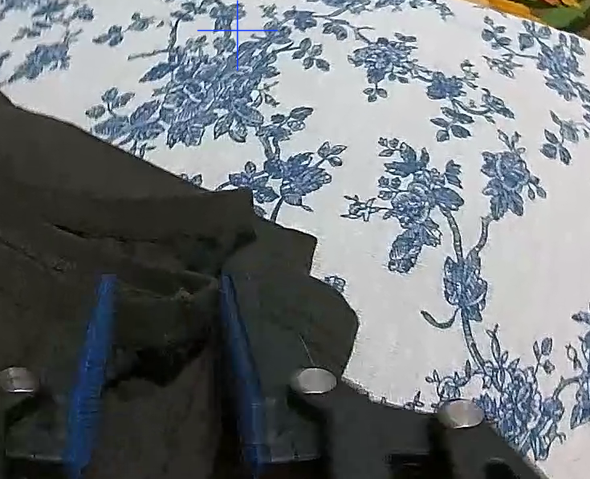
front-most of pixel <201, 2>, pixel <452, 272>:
pixel <452, 272>
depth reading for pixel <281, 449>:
7.3 cm
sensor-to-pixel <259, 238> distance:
16.2 cm
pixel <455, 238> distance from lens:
18.1 cm
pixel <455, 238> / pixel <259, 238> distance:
7.4 cm
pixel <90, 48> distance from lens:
23.2 cm
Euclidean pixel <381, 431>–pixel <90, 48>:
23.5 cm
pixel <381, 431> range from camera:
7.7 cm
